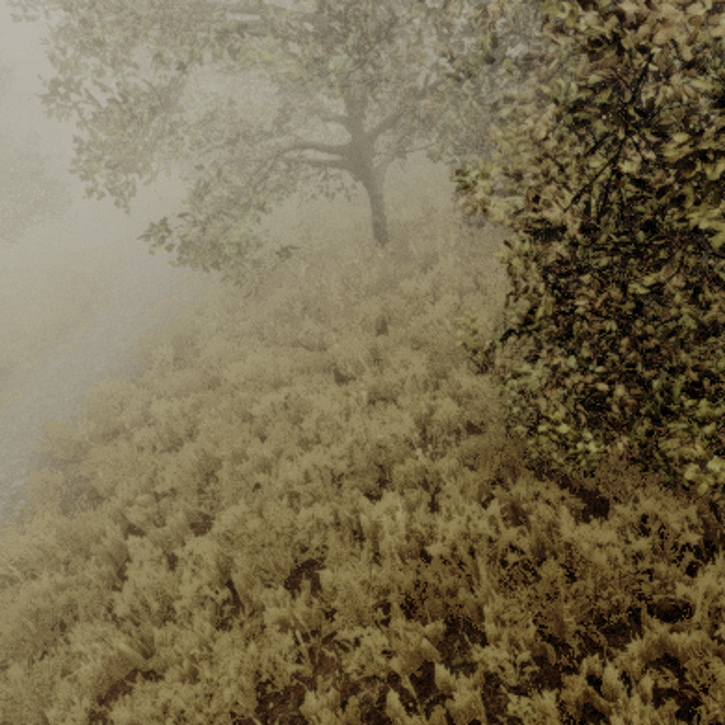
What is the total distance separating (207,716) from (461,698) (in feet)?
5.86

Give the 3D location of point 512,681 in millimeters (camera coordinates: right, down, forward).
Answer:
(977, 2101, 4279)

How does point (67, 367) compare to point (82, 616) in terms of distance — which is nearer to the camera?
point (82, 616)

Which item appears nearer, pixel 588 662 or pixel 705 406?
pixel 705 406

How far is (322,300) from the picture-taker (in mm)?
10345

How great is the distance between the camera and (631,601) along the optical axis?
182 inches

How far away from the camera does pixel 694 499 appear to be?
15.8ft

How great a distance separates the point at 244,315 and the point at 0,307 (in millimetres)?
9714

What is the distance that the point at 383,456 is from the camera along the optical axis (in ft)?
20.3

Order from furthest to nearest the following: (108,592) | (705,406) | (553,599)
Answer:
(108,592) → (553,599) → (705,406)

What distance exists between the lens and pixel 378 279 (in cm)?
1011

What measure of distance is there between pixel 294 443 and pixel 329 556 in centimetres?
163

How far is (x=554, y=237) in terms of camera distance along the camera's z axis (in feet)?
13.5

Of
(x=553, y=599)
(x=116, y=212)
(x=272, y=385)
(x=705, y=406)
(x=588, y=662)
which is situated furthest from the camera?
(x=116, y=212)

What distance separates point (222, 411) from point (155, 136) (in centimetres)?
512

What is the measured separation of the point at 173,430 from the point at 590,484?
522 cm

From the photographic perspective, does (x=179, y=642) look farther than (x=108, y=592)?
No

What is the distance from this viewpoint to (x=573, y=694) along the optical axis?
394cm

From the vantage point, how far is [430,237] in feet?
37.3

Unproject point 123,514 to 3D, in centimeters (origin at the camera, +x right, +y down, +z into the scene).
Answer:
(-277, 172, 685)

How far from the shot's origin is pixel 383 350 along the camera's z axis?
8.44 meters

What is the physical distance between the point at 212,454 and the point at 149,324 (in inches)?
270

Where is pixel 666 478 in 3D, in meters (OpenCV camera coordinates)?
(2.06, 0.77, 4.33)
